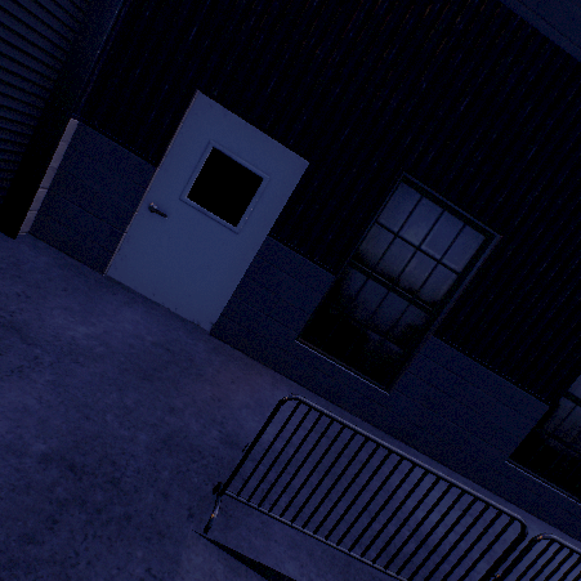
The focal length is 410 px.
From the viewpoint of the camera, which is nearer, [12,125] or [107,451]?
[107,451]

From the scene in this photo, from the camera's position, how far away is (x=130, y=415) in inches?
122

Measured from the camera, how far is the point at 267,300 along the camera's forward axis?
5.27 m

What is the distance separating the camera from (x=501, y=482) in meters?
5.85

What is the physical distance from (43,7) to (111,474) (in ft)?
13.0

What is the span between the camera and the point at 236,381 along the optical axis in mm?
4570

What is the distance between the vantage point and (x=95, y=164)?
16.1 ft

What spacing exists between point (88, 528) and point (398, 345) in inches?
169

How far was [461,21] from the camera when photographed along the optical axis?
463cm

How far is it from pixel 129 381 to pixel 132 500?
123 cm

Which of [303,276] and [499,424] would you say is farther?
[499,424]

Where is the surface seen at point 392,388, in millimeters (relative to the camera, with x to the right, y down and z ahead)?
(1388, 1338, 5567)

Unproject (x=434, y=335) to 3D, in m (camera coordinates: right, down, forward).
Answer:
(1.87, 0.59, 5.32)

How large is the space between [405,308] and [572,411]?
291 centimetres

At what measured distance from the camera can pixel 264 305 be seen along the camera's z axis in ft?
17.3

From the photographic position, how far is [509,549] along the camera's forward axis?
2782 millimetres

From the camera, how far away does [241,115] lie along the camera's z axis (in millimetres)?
4759

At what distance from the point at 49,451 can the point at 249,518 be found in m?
1.36

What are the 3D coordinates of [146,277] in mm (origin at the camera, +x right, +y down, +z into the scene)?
(-1839, -158, 5278)

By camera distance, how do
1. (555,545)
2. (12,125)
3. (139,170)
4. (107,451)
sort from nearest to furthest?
(107,451) → (12,125) → (139,170) → (555,545)

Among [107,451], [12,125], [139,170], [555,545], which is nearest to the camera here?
[107,451]

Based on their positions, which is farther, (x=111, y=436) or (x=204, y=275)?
(x=204, y=275)

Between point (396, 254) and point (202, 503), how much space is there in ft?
12.3
